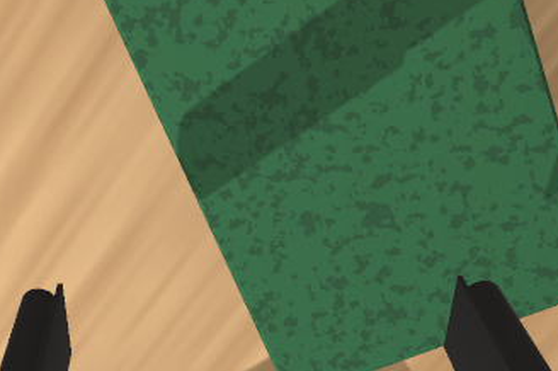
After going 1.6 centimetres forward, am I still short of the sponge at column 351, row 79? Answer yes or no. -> Yes.
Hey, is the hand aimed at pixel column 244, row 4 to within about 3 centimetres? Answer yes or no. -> No.
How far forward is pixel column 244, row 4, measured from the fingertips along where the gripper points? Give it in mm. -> Pixel column 244, row 4 is 31 millimetres ahead.
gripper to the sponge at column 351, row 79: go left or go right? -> It's right for the sponge at column 351, row 79.
